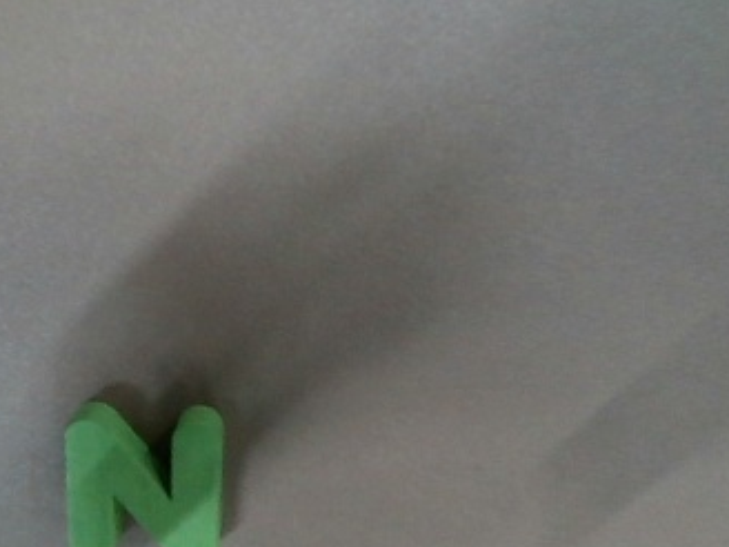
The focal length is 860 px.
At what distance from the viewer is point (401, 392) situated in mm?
168

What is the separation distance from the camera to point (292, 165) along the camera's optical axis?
0.156 metres

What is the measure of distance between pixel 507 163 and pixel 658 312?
0.042 meters

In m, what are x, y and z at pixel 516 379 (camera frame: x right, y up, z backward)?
(0.029, -0.021, -0.169)

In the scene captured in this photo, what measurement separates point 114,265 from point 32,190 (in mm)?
20

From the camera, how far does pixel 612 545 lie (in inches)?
7.08

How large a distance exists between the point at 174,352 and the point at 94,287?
1.9 cm

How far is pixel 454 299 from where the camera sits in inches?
6.48

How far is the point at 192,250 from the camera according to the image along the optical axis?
0.158m

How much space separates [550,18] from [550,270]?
0.045 m

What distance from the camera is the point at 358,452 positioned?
0.171 m

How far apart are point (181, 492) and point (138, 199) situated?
0.186 feet

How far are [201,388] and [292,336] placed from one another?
0.068 ft

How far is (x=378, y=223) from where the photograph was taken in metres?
0.160

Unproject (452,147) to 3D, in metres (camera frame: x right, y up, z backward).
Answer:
(0.015, 0.022, -0.158)

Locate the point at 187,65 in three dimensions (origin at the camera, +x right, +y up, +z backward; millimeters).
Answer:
(-31, 36, -151)

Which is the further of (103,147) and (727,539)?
(727,539)

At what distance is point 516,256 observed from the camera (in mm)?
163

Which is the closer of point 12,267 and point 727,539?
point 12,267

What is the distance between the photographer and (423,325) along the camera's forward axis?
0.165m
